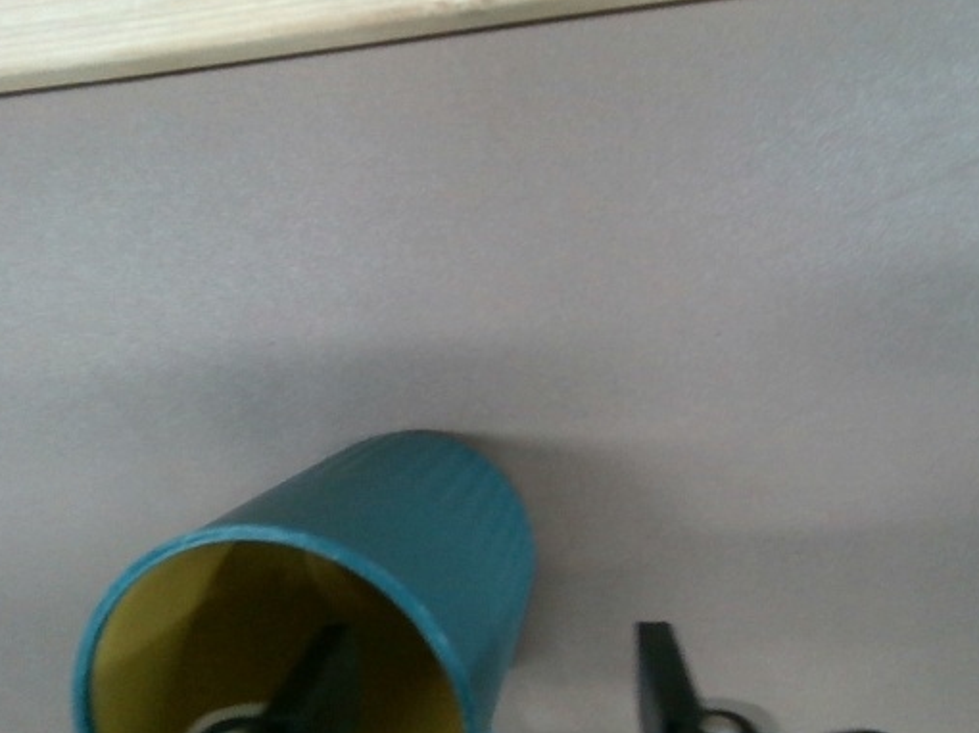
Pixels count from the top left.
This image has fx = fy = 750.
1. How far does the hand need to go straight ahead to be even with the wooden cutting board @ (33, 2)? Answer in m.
0.056 m.
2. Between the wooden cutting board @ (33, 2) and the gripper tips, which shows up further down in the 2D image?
The gripper tips.
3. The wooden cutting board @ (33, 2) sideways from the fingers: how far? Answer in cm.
Left: 12.7 cm.
